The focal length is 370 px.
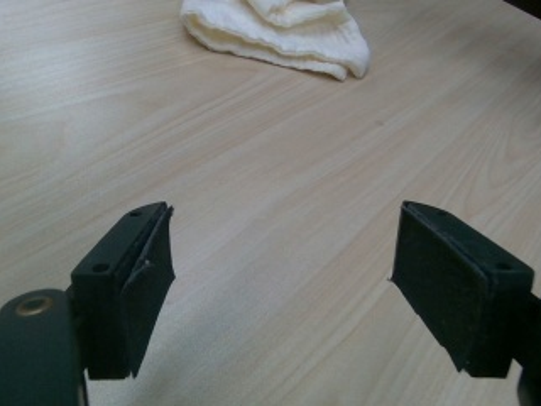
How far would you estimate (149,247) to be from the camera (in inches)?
3.16

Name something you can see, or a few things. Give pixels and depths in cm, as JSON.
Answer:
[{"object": "cloth", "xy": [279, 34], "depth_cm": 29.7}]

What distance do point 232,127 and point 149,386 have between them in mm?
145

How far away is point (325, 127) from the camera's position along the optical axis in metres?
0.242

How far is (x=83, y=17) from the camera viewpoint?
0.250 m

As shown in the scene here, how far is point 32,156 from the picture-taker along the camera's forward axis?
0.564ft

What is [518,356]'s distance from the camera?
7.2 centimetres

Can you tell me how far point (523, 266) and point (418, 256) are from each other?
24 mm

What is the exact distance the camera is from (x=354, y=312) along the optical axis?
0.168m

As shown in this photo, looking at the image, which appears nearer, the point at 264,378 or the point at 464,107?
the point at 264,378

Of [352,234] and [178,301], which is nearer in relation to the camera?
[178,301]

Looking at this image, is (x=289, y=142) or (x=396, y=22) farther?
(x=396, y=22)

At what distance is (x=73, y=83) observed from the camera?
0.208 meters

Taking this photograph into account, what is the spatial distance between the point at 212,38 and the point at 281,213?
15.6cm

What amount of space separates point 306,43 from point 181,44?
101 millimetres

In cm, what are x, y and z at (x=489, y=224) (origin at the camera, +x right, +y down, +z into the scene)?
(13.0, 1.3, 22.5)

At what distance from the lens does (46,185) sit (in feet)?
0.541

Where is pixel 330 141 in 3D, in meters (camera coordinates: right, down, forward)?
(0.038, -0.039, 0.235)
